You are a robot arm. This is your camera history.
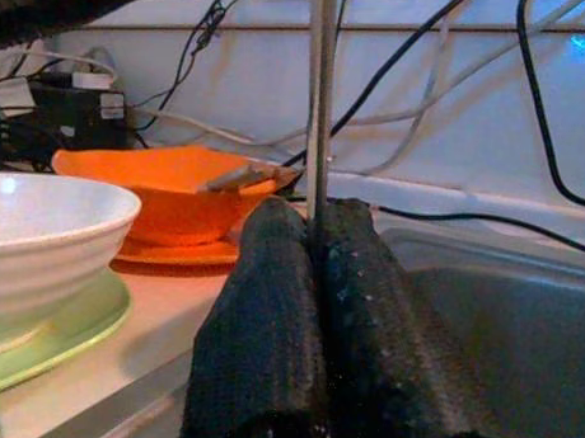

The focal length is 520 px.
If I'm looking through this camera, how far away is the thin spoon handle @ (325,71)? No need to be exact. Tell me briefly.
75 mm.
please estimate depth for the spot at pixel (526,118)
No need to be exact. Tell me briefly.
About 467 mm.
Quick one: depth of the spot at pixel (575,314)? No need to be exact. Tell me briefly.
400 mm.
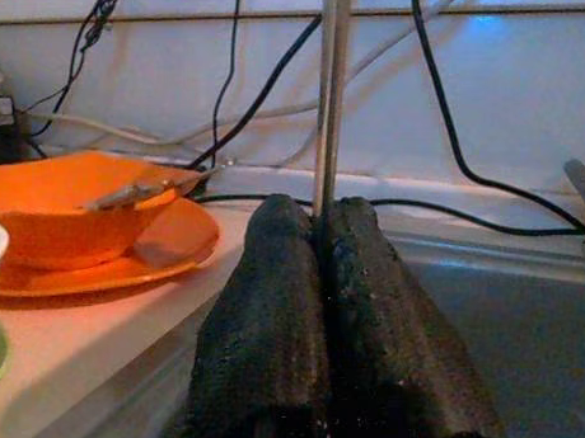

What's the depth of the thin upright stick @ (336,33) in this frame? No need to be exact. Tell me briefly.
75 mm or so.
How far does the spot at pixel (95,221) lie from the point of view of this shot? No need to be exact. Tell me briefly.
Looks like 321 mm.
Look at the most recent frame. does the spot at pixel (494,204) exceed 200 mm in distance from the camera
yep
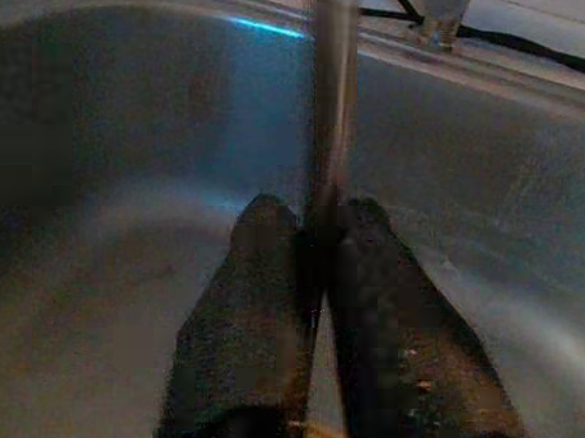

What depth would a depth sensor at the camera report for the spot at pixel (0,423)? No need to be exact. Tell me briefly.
Maybe 266 mm.
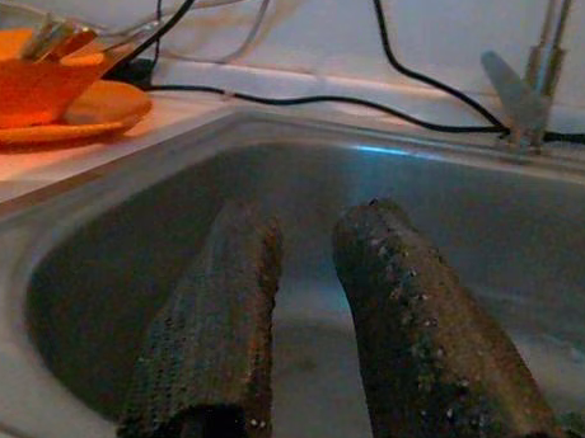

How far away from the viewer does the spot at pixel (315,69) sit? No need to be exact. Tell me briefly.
Somewhere near 516 mm.
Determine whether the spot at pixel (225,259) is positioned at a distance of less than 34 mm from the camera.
nope
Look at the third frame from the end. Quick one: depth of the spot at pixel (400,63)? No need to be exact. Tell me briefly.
Looks like 464 mm.
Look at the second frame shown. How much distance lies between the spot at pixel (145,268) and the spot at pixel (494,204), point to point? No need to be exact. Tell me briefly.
About 310 mm, straight-line.
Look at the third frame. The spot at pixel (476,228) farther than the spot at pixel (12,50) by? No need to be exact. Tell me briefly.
About 137 mm further away.
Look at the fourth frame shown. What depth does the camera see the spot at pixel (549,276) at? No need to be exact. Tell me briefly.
Close to 416 mm.
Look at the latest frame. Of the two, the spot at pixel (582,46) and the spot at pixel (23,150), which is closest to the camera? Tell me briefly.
Should be the spot at pixel (23,150).
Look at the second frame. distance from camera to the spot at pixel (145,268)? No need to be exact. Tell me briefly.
357 mm from the camera.
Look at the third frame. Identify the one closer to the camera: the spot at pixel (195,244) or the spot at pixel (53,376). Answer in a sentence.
I'd say the spot at pixel (53,376).
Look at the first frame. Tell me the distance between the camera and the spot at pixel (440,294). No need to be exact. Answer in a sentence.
The depth is 424 mm.
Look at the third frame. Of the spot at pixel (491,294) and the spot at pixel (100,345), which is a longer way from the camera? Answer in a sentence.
The more distant is the spot at pixel (491,294).
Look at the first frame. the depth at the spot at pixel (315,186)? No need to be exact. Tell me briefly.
About 86 mm from the camera.
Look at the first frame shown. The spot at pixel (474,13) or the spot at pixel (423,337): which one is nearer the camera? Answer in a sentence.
Pretty sure it's the spot at pixel (423,337).
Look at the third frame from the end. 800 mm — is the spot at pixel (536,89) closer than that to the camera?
yep
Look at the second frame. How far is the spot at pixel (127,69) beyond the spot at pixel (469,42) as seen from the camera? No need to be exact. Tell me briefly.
130 mm, approximately.
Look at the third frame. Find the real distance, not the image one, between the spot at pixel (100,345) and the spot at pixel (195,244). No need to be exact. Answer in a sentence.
It comes to 103 mm.
